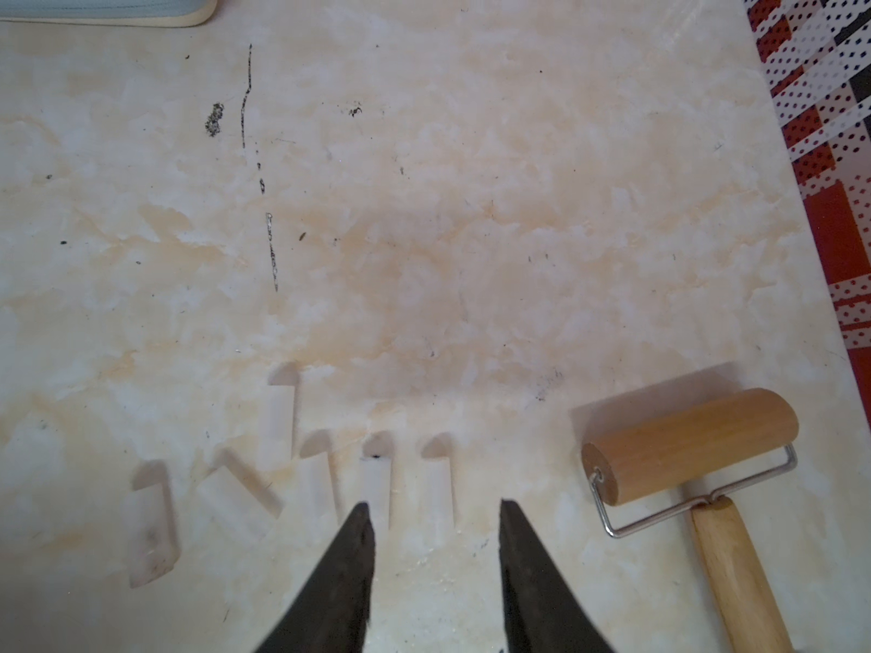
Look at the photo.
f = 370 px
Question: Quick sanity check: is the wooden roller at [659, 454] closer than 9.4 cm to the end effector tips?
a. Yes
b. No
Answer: b. No

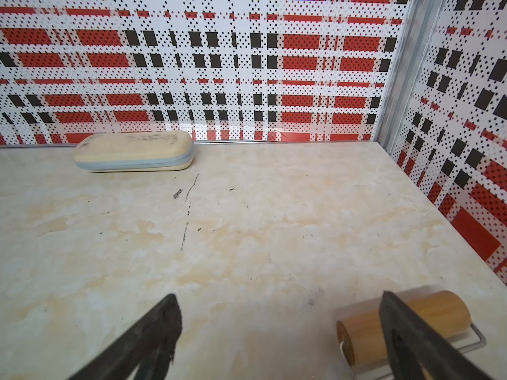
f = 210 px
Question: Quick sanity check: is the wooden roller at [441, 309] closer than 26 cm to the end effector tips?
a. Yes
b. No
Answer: a. Yes

